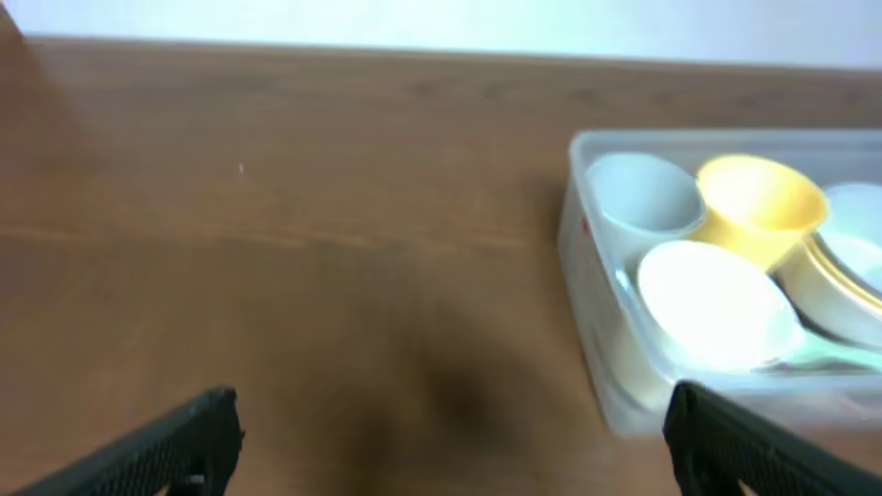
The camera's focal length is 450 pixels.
**nearest to the jaws — the yellow cup at (766, 201) or the white cup at (644, 190)?
Options: the white cup | the yellow cup**
the white cup

**Quick one: fingertip distance to the container at (824, 394)?
Options: 10 centimeters | 21 centimeters**
21 centimeters

